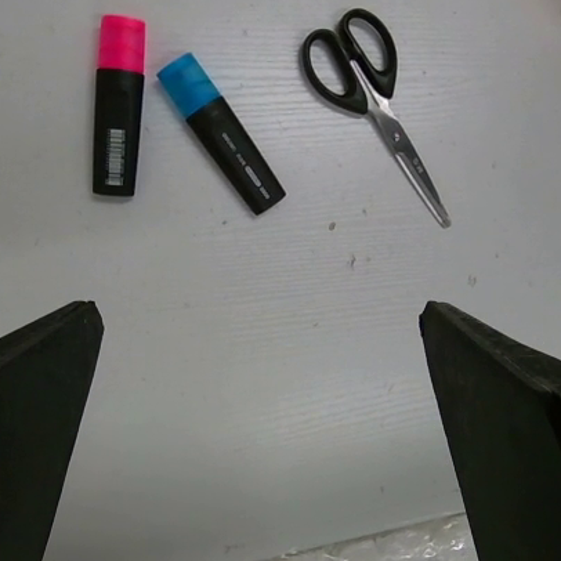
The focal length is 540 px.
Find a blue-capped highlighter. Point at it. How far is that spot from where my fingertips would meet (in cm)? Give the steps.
Where the fingertips would meet: at (260, 312), depth: about 14.9 cm
Blue-capped highlighter: at (196, 97), depth: about 32.0 cm
Forward = object depth - fingertip depth = 32.0 - 14.9 = 17.1 cm
Right of the fingertips: about -4.4 cm
Down from the fingertips: about -10.9 cm
Total distance = sqrt(forward^2 + right^2 + down^2) = sqrt(17.1^2 + (-4.4)^2 + (-10.9)^2) = 20.8 cm
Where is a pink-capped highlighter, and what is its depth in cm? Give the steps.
Location: (122, 35)
Edges: (115, 195), (122, 15)
Span in pixels = sqrt((122 - 115)^2 + (195 - 15)^2) = 180 px
Real span: about 10.4 cm
Depth = focal length * real span / span in pixels = 540 * 10.4 / 180 = 31.2 cm
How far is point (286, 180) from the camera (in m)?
0.348
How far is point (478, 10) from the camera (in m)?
0.381
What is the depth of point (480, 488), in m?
0.110
